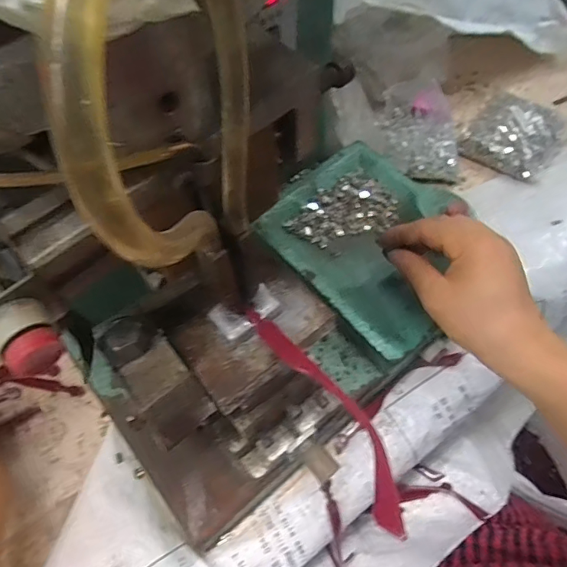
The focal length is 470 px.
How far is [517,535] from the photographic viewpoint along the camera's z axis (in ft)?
1.422

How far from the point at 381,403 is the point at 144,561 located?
229mm

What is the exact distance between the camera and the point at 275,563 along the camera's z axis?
365 mm

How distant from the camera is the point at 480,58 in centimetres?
64.2

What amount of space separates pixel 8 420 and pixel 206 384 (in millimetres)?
280

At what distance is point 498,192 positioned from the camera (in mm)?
528

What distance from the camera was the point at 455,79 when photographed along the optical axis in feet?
2.131

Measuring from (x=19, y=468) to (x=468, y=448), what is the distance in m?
0.448

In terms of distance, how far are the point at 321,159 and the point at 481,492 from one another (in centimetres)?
37.5

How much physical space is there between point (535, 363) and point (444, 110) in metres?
0.314

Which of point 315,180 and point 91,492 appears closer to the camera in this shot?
point 91,492

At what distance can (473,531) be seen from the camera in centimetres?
45.0

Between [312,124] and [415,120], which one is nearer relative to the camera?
[312,124]

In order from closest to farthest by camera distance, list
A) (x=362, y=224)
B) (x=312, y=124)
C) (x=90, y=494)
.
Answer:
(x=312, y=124) < (x=90, y=494) < (x=362, y=224)

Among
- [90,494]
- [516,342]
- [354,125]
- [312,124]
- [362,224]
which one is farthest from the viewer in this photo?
[354,125]

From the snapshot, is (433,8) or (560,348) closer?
(560,348)

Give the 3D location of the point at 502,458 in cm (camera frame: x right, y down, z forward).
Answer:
(26.8, 21.5, 58.1)

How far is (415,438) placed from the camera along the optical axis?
0.407 metres

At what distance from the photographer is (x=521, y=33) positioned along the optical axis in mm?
571

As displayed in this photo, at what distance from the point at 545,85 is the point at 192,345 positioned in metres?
0.606

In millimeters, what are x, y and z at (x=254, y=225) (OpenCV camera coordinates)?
(-27, -54, 437)

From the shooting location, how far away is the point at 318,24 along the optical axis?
0.337 m

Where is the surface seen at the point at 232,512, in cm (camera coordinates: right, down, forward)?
(-3.8, 16.9, 34.9)
